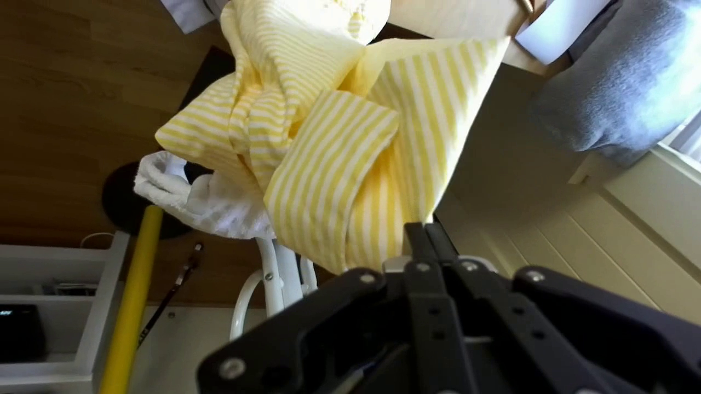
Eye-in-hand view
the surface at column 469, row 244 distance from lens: 123 centimeters.
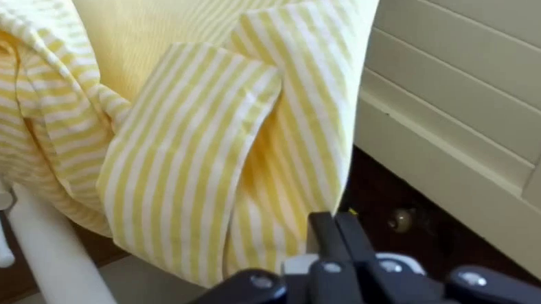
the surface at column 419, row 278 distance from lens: 12 centimeters.
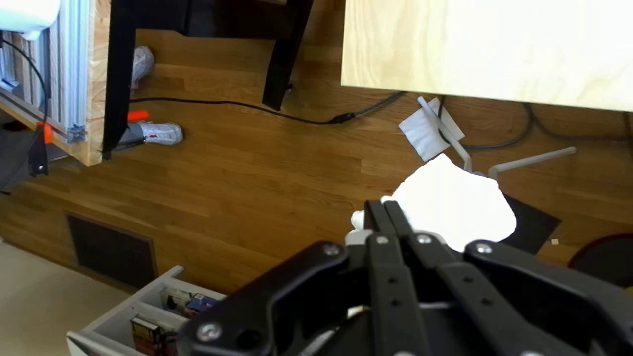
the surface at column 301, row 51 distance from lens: 138 centimeters.
